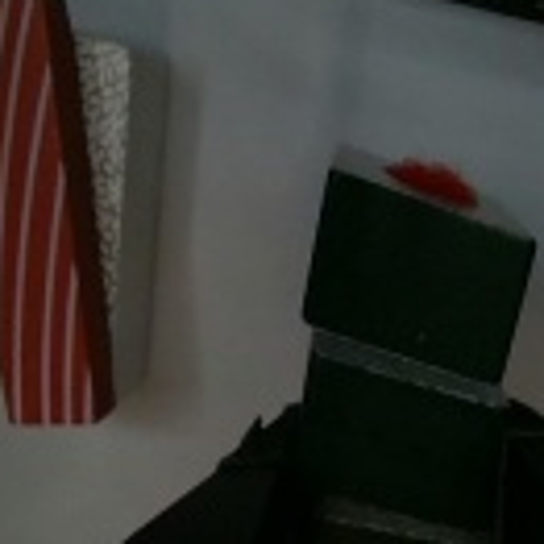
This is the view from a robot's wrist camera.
Distance of the spot at 541,51 from the lens? Give it in cm.
Answer:
17.4
Distance of the spot at 280,47 from the lens? Give it in cm.
Answer:
19.3
Find the distance between the spot at 122,500 and the camera. Give it in cm.
Answer:
22.6
How far away does the spot at 10,47 sit from the point where this was shot? Give it in cm.
Answer:
17.0
What's the z-distance of the spot at 172,259 from the camera? Give it in cm.
Answer:
20.9
What distance is the spot at 134,130 from the camera at? Give it in cm.
Answer:
18.5
